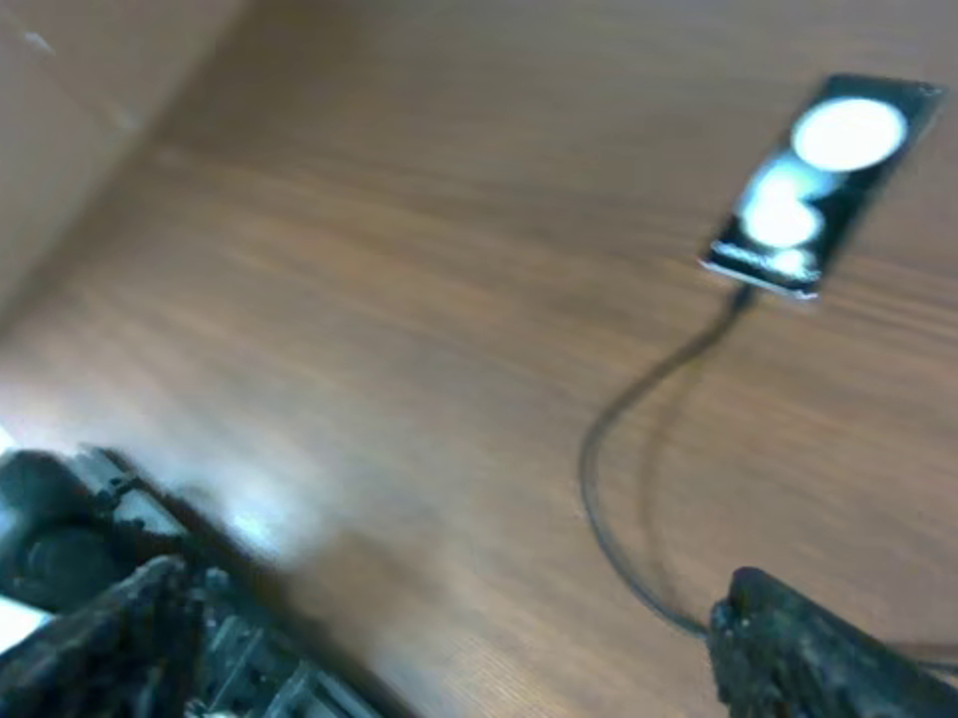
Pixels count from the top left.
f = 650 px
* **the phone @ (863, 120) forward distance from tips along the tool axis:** 37 centimetres
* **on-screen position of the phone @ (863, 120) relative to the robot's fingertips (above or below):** above
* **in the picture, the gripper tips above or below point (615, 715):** above
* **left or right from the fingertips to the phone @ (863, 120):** right
